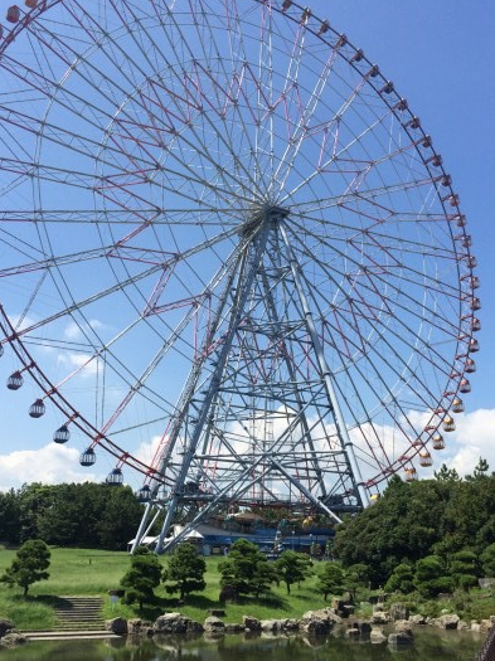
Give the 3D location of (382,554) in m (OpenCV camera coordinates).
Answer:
(7.43, 12.36, 39.24)

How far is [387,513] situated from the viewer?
4034 cm

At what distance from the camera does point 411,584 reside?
36207 mm

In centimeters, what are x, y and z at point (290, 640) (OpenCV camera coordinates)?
(164, 1188, 2735)

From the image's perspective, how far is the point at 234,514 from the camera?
1695 inches

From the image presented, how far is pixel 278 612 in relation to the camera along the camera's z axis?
31609 mm

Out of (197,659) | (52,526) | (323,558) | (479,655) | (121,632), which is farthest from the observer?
(52,526)

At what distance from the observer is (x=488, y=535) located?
41.1 m

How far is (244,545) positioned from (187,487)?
727 cm

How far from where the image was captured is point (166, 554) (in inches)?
1535

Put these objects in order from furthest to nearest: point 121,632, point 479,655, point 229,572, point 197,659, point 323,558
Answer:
1. point 323,558
2. point 229,572
3. point 121,632
4. point 197,659
5. point 479,655

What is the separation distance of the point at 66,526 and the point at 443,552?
1394 inches

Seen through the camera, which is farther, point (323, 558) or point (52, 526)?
point (52, 526)

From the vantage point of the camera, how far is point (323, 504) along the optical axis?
131ft

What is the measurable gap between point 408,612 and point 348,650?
8.74 m

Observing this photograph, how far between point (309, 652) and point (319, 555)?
90.3ft

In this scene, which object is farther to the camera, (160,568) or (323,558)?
(323,558)

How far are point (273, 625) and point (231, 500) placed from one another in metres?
10.3

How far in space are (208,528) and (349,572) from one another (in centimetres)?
1865

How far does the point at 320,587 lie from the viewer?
35.4 m

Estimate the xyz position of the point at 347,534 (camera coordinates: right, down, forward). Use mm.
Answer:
(5667, 11618, 40479)

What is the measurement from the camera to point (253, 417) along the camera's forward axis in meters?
40.4

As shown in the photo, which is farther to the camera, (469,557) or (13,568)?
(469,557)
